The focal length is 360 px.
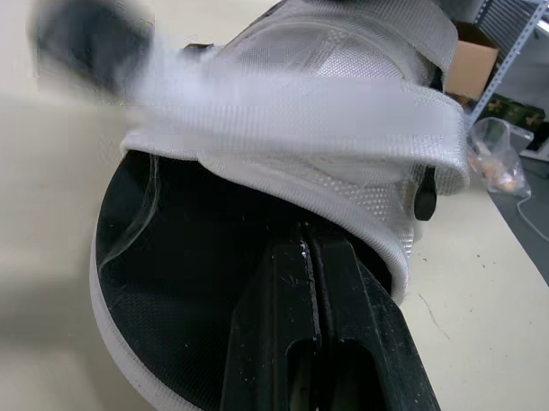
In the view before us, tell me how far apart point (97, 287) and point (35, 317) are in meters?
0.016

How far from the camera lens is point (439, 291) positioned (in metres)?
0.123

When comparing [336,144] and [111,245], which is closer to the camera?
[336,144]

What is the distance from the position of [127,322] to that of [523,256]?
15.5 cm

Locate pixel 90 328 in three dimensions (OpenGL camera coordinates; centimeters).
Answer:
(-4.6, -3.1, -8.7)

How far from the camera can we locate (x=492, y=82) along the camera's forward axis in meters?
1.105

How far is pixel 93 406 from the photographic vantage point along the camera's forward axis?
77 mm

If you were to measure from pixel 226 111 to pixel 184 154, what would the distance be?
15mm

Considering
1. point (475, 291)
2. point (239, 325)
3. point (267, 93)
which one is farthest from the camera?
point (475, 291)

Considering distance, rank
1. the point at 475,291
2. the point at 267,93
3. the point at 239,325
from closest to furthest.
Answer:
the point at 239,325 → the point at 267,93 → the point at 475,291

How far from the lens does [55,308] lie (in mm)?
89

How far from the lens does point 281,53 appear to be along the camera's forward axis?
0.358ft

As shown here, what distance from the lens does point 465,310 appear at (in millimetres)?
120

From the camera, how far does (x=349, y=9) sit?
11.1cm

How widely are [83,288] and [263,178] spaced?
0.056m

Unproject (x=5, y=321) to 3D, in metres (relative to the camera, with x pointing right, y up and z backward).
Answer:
(-0.067, -0.029, -0.086)

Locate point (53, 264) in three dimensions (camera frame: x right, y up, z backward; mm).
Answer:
(-61, -17, -97)

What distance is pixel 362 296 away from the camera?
6.1cm

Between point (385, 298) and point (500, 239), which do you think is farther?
point (500, 239)

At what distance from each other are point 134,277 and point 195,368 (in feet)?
0.099

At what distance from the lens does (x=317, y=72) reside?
0.103 meters

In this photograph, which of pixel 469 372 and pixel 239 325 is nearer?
pixel 239 325
